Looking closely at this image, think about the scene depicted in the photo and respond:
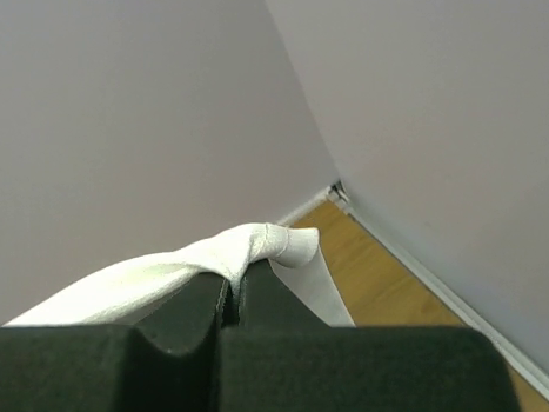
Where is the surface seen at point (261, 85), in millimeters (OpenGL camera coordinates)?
(-21, 193, -730)

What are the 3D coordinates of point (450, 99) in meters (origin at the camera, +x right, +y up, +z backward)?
(0.163, 0.099, -0.428)

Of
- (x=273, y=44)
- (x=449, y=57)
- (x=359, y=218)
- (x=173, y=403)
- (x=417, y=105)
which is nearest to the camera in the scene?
(x=173, y=403)

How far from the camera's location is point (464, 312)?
25.53 inches

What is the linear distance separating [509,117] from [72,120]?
0.541 m

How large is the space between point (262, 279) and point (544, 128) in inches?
12.84

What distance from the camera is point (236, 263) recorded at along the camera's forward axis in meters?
0.118

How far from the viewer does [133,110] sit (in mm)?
662

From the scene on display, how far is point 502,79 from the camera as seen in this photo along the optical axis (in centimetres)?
35.5

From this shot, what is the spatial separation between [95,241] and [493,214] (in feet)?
1.915

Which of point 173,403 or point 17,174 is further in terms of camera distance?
point 17,174

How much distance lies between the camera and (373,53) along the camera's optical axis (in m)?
0.499

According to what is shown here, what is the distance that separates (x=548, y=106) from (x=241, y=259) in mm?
309

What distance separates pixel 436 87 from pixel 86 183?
0.512 meters

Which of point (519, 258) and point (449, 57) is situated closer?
point (449, 57)

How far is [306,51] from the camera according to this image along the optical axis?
0.653m

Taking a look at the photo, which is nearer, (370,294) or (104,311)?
(104,311)

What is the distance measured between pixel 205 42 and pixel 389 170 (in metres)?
0.323

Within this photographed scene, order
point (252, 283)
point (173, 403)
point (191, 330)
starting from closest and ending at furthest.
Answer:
point (173, 403)
point (191, 330)
point (252, 283)

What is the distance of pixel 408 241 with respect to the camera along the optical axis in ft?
2.497

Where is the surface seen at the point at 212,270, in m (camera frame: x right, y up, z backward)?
(-0.015, -0.016, -0.113)

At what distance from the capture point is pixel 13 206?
2.161 ft

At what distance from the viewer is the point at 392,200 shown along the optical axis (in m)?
0.725
